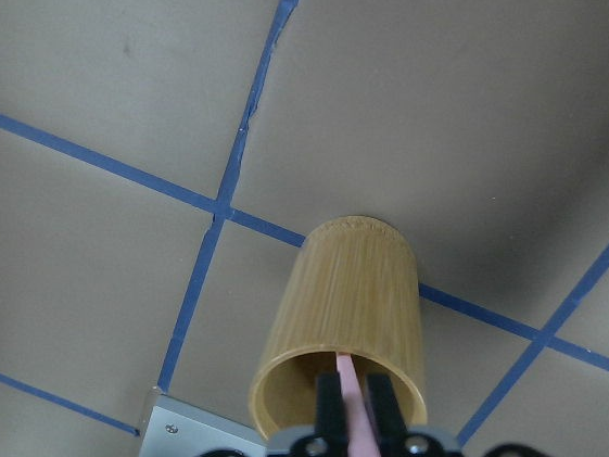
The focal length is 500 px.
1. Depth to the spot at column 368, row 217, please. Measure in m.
0.322
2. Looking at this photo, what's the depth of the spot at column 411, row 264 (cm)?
31.1
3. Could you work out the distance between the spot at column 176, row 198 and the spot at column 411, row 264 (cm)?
16.0
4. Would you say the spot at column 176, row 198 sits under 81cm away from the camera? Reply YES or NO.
YES.
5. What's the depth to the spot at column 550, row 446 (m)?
0.386
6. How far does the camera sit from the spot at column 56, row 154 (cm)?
33.9
